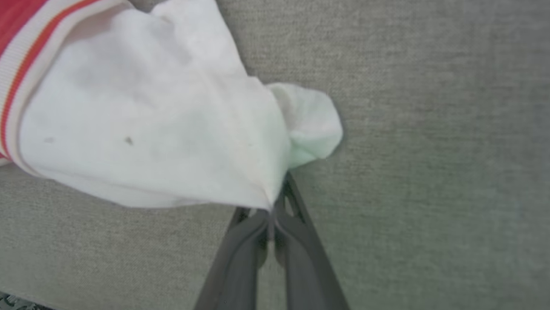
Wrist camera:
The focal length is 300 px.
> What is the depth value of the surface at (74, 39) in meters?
About 0.104 meters.
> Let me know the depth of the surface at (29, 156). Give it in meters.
It's 0.099 meters away.
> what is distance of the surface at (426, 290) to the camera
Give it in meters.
The surface at (426, 290) sits about 0.108 meters away.
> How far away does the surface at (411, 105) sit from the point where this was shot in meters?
That's 0.105 meters.
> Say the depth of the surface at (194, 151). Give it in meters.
Depth: 0.092 meters.
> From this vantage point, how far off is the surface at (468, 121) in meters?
I'd say 0.102 meters.
